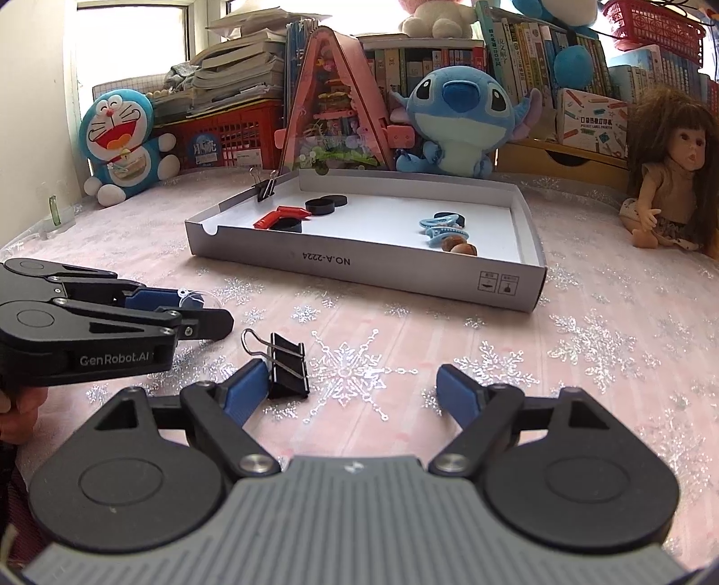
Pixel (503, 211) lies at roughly 0.37 meters from the camera.
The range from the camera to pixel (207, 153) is 0.63 meters.
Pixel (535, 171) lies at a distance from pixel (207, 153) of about 0.63 meters.
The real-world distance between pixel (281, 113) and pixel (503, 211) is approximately 0.44 meters.
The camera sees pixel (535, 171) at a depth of 0.45 meters.
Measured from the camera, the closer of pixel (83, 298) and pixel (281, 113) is pixel (83, 298).
